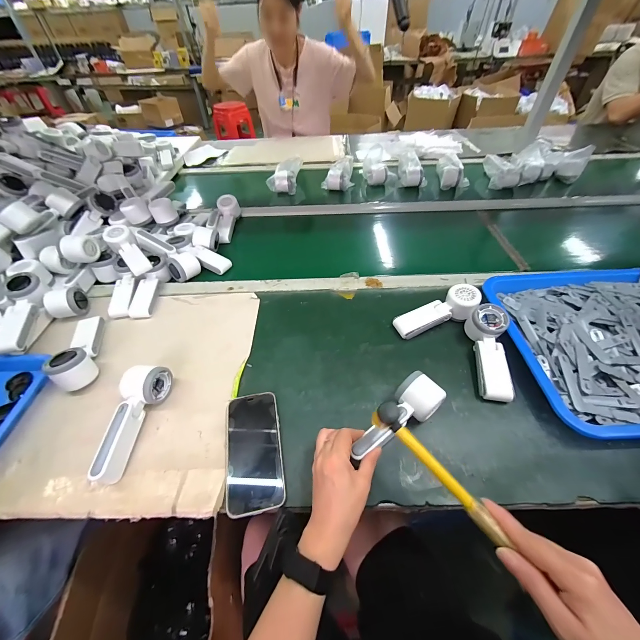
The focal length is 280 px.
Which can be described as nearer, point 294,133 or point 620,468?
point 620,468

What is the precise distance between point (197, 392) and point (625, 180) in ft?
7.31

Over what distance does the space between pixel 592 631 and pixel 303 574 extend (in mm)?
234

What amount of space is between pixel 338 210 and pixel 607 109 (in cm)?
157.0

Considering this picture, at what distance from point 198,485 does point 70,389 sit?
0.951ft

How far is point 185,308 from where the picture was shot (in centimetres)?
60.9

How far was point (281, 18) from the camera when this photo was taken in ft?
3.48

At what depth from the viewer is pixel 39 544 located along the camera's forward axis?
50.0 centimetres

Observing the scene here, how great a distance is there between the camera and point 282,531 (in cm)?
32.6

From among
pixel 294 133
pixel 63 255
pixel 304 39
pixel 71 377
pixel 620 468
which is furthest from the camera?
pixel 294 133

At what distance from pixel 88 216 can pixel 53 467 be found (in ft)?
1.97

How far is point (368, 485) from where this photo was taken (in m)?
0.33

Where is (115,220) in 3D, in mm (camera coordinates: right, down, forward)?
(-552, -269, 759)

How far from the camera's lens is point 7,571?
45.9cm

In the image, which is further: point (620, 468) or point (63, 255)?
point (63, 255)

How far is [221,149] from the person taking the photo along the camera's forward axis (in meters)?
1.36

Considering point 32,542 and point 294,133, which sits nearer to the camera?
point 32,542

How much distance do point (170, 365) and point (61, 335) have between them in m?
0.29

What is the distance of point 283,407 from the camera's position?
1.492 feet

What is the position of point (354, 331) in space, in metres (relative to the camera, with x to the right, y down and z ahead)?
(0.067, 0.022, 0.549)

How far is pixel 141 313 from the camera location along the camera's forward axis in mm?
590

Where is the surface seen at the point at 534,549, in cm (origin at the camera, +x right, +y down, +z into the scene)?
(18.9, 20.3, 24.8)

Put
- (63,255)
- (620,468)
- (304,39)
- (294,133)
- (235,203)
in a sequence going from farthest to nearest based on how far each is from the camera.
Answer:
(294,133) > (304,39) > (235,203) > (63,255) > (620,468)
